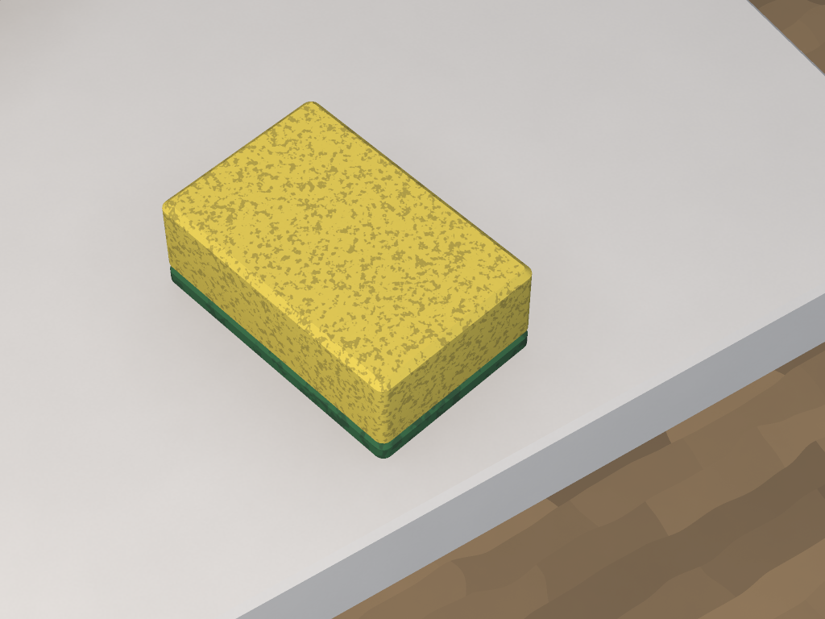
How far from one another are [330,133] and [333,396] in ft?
0.25

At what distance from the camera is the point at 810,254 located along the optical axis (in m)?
0.63

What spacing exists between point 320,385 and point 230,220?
49 millimetres

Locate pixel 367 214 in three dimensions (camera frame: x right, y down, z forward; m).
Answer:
(-0.012, -0.025, 0.598)

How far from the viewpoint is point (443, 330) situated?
1.888 feet

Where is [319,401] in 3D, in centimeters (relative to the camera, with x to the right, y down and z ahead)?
(-2.4, 2.4, 59.8)

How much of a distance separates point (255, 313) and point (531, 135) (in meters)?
0.11

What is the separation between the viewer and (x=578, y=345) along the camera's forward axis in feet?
2.01

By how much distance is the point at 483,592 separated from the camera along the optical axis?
1.32m

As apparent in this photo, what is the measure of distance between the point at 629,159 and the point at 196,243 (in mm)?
134

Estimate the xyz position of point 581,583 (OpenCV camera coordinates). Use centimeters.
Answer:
(9.8, 15.9, 132.9)

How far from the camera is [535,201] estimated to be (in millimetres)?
644

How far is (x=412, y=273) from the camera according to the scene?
23.09 inches

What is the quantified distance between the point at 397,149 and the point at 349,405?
0.10m

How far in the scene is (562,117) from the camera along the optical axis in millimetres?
664

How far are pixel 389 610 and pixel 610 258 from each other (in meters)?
0.71

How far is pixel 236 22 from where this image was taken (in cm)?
68.6

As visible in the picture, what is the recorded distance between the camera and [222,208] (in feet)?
1.97
